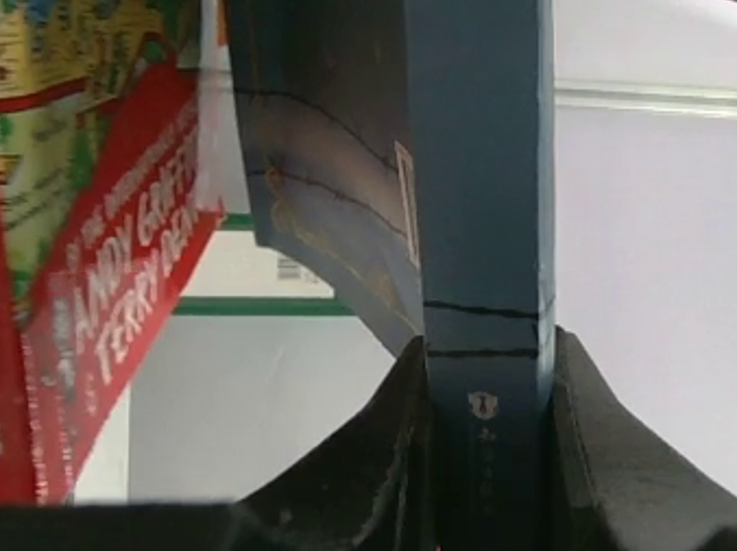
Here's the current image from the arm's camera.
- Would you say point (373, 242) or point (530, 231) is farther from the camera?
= point (373, 242)
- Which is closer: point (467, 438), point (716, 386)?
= point (467, 438)
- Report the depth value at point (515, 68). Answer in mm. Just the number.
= 85
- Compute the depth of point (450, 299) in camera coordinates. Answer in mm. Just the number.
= 97
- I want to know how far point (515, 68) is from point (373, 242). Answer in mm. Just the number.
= 76
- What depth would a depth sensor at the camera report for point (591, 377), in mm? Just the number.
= 114
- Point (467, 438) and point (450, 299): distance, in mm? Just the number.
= 18
